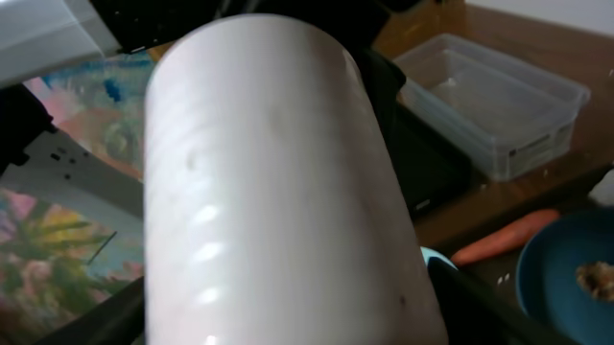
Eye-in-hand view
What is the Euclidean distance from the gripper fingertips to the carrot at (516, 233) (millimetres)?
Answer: 371 millimetres
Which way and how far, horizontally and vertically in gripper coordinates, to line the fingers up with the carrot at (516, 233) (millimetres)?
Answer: 250 millimetres right, 147 millimetres down
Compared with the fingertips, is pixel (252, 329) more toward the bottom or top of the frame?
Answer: bottom
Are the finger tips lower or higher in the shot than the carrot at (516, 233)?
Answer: lower
